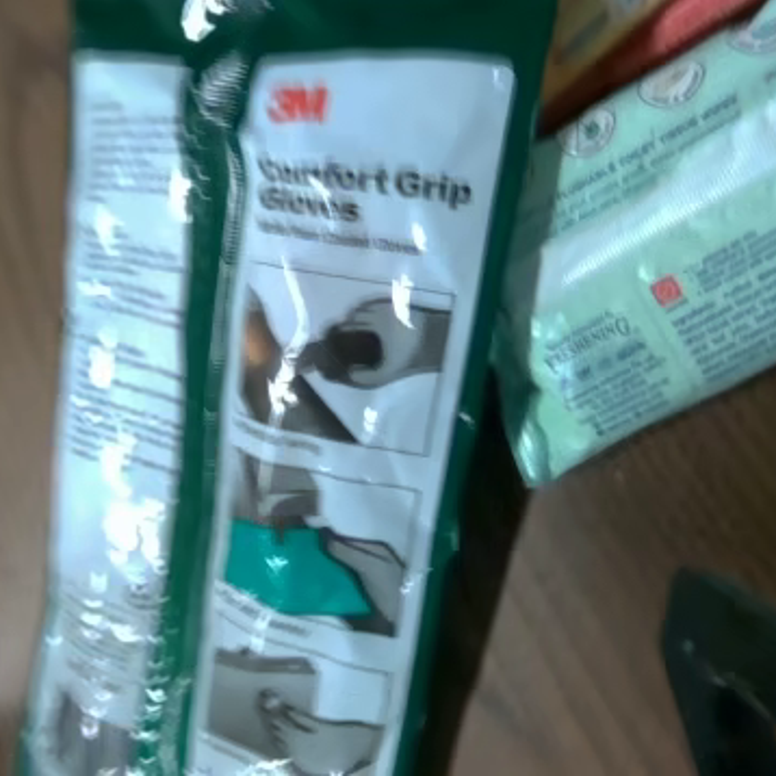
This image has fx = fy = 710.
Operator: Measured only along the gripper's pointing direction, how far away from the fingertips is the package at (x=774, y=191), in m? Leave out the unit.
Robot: 0.074
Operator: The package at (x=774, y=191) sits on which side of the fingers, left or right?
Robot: right
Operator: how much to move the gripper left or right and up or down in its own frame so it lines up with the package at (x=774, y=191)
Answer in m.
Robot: right by 0.094, up by 0.048
